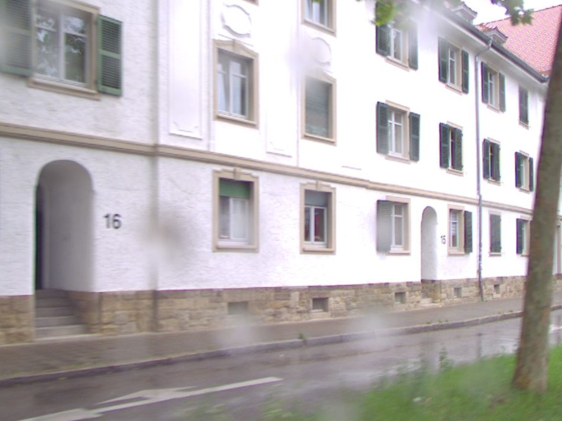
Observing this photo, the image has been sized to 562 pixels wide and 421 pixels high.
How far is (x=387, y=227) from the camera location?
19.8m

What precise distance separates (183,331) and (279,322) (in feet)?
9.79

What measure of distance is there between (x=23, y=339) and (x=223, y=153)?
237 inches

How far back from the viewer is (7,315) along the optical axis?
427 inches

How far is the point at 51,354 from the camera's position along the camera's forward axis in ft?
32.4

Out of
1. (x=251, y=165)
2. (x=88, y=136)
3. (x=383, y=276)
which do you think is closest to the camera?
(x=88, y=136)

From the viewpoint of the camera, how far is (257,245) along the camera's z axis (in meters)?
15.3

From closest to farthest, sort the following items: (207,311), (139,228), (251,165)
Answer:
(139,228) < (207,311) < (251,165)

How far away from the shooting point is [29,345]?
35.2ft

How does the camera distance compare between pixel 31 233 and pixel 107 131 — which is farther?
pixel 31 233

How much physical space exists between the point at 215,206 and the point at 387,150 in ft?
25.4

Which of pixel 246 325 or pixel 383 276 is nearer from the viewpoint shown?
pixel 246 325

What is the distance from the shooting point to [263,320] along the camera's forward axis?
1534 centimetres

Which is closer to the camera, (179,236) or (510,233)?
(179,236)

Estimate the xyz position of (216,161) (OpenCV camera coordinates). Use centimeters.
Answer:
(-150, -109, 1447)

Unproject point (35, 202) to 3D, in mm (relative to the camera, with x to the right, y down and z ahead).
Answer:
(-5546, -180, 13860)

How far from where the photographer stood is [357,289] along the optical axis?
721 inches

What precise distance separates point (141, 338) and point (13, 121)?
15.0ft

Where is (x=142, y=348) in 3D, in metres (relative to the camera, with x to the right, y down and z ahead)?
(-2.45, 2.36, 10.89)

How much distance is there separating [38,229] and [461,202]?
15880 mm

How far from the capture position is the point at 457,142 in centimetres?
2435

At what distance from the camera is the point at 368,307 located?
18.6m

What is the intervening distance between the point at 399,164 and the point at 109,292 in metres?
11.4
